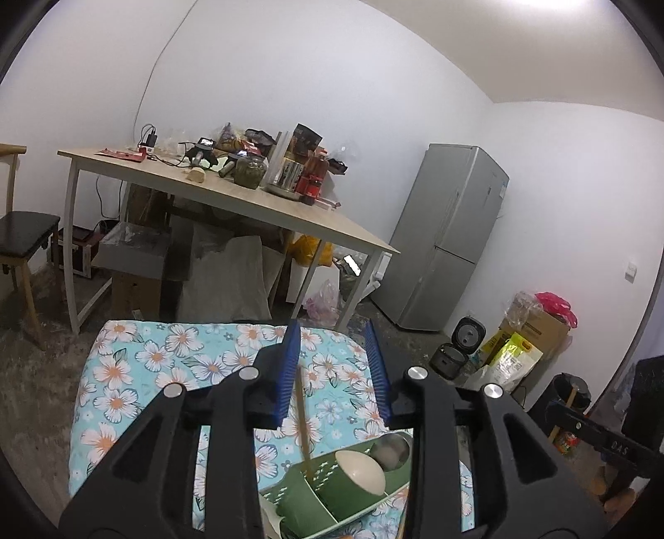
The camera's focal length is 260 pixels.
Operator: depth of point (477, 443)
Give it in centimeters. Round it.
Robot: Around 5 centimeters.
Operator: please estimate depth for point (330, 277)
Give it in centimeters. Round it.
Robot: 177 centimeters, roughly.
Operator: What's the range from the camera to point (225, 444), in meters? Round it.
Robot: I'd say 0.05 meters.
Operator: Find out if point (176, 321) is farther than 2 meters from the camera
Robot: no
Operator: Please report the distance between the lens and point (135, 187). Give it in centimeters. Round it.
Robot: About 107 centimeters.
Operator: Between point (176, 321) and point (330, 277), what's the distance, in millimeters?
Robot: Around 1052 millimeters.
